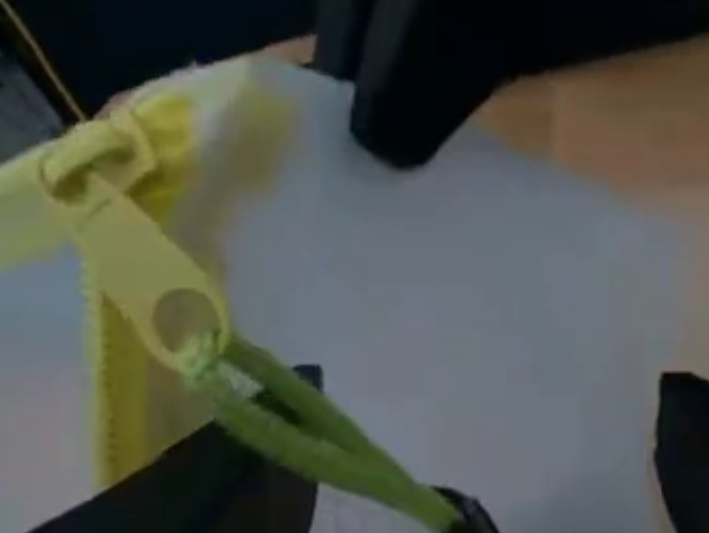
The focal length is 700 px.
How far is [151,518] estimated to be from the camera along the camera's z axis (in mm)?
63

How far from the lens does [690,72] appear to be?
1.316 ft

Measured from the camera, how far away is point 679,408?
0.086 metres

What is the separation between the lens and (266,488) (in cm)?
7.9

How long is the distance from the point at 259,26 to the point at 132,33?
280 millimetres

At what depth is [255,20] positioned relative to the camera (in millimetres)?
1271

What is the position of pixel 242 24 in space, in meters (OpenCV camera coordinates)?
(-0.201, -0.437, 1.287)

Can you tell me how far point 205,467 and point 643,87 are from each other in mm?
405

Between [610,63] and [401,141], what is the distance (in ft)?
1.287

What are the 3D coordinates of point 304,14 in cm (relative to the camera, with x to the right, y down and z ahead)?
(-8.5, -44.1, 123.4)

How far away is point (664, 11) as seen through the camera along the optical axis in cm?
43.5

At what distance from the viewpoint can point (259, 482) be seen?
76 millimetres

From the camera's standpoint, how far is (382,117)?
100 millimetres

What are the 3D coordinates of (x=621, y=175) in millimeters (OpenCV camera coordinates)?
(141, -48, 359)

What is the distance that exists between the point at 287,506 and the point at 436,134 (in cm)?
5.5

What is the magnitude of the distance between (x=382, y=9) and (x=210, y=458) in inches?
2.59

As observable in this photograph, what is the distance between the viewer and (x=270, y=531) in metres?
0.079

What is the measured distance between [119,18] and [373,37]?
55.65 inches
